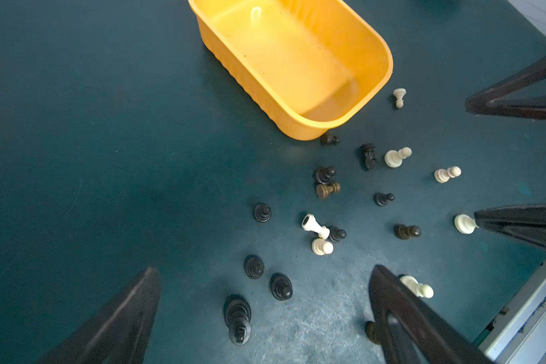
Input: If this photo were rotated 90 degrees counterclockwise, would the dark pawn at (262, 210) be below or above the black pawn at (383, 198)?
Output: below
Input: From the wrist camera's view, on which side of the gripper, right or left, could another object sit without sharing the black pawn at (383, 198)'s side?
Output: left
